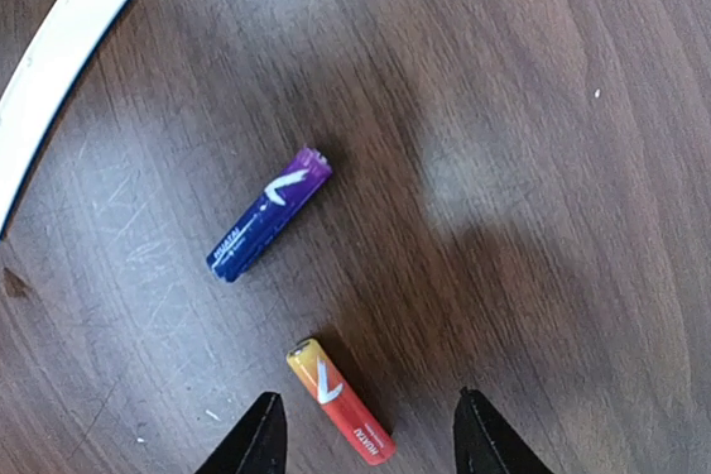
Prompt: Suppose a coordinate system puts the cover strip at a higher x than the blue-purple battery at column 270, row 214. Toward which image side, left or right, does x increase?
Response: Left.

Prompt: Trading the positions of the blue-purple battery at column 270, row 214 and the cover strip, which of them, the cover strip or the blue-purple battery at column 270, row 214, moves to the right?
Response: The cover strip.

